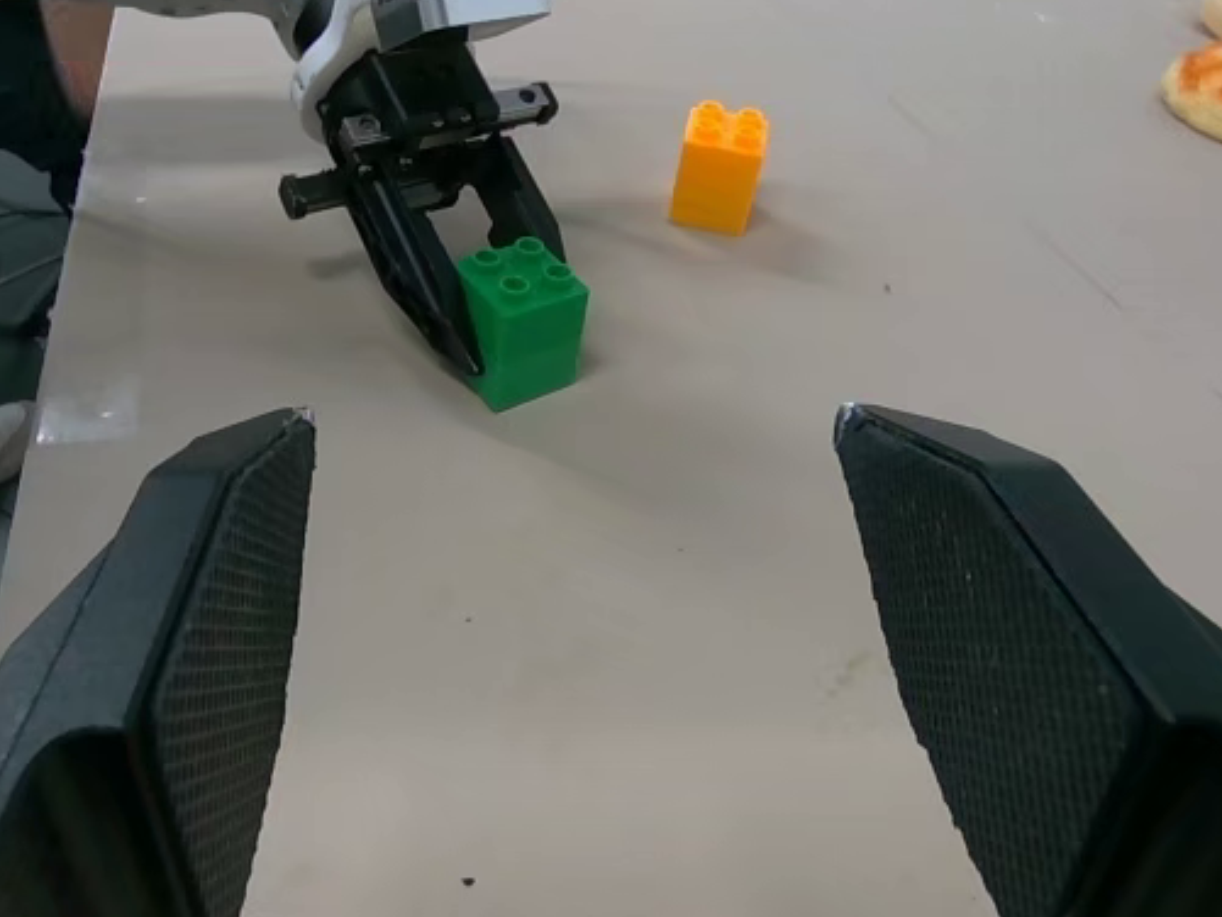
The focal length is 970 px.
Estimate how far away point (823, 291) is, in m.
0.357
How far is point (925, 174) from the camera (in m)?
0.435
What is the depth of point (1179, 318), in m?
0.364
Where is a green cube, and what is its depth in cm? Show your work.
Pixel: (528, 298)
Edges: (519, 243), (538, 395)
Span in pixels = sqrt((538 - 519)^2 + (395 - 243)^2) = 153 px
Real span ≈ 4.7 cm
Distance = focal length * real span / span in pixels = 970 * 4.7 / 153 = 29.8 cm
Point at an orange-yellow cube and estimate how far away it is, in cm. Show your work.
Pixel: (723, 149)
Edges: (707, 227), (732, 113)
Span in pixels = sqrt((732 - 707)^2 + (227 - 113)^2) = 117 px
Real span ≈ 4.5 cm
Distance = focal length * real span / span in pixels = 970 * 4.5 / 117 = 37.3 cm
